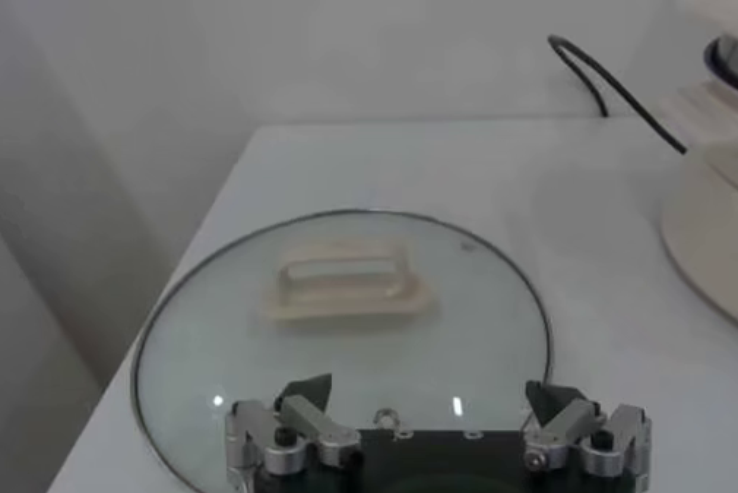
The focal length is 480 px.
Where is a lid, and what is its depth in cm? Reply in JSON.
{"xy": [374, 297], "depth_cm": 31.7}
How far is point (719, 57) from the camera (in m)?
0.33
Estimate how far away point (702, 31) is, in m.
0.56
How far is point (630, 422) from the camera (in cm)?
16.9
